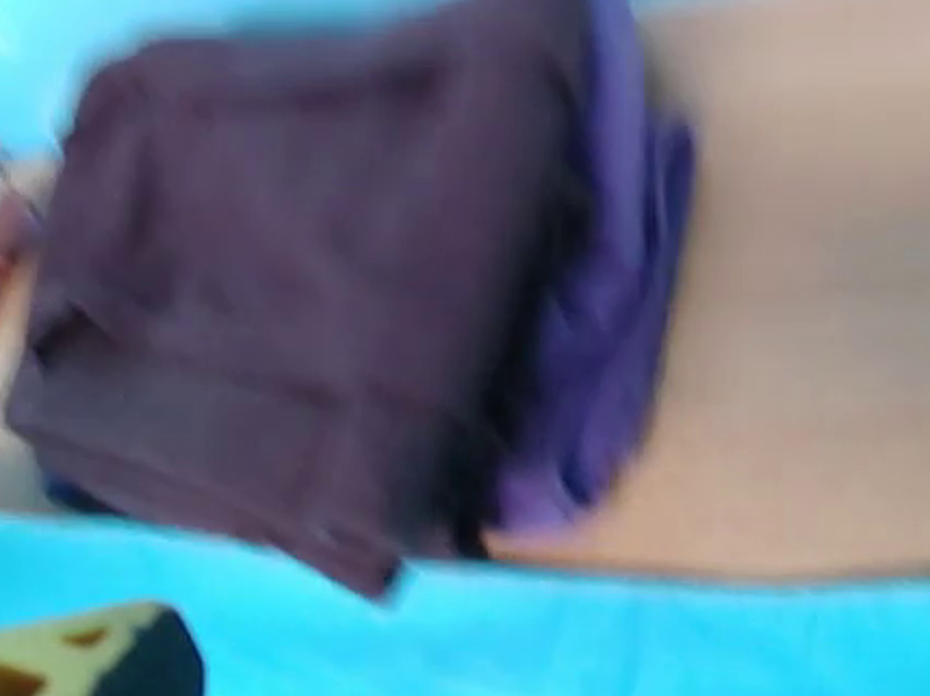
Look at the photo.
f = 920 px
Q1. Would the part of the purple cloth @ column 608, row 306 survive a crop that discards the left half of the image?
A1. yes

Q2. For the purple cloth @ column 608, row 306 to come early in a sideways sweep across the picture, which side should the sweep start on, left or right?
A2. right

